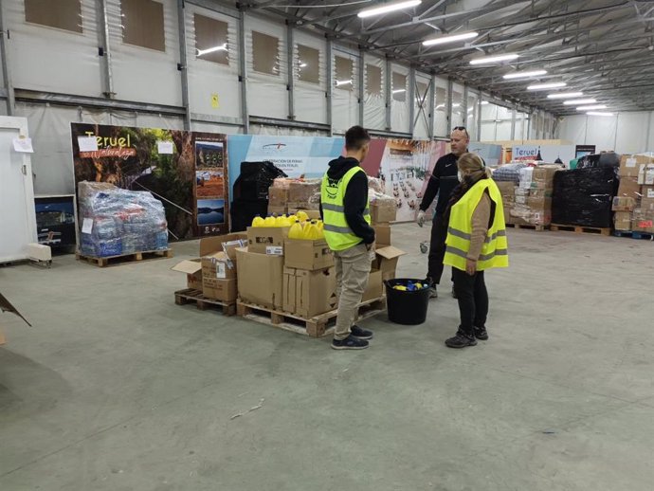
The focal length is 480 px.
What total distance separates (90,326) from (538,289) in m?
4.85

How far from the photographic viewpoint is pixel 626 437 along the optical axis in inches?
98.1

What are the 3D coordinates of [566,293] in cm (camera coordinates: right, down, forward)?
(276, 55, 550)

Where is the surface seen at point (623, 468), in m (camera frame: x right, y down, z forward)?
(1.38, 1.04, 2.22)

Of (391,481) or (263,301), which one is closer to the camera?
(391,481)

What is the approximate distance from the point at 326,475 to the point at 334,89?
12.4 meters

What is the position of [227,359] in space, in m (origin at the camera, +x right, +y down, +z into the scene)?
(-0.73, 0.84, 3.52)

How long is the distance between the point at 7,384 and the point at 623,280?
6.68m

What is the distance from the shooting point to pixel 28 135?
23.8 feet

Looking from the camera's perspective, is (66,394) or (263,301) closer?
(66,394)

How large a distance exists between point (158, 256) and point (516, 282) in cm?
526

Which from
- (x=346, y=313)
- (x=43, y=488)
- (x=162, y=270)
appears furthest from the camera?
(x=162, y=270)

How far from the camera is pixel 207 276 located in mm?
4730

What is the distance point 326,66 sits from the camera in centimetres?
1302

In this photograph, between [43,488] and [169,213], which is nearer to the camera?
[43,488]

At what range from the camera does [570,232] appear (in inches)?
435

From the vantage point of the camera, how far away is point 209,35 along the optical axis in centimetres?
1017

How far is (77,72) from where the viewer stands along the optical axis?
26.6 ft

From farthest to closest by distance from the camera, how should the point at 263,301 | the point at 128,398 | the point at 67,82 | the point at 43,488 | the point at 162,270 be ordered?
the point at 67,82 → the point at 162,270 → the point at 263,301 → the point at 128,398 → the point at 43,488

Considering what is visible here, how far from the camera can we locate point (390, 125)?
15.4m

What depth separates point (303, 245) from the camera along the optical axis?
394 cm

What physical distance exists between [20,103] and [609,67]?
18.6m

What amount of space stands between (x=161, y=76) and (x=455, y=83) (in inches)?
511
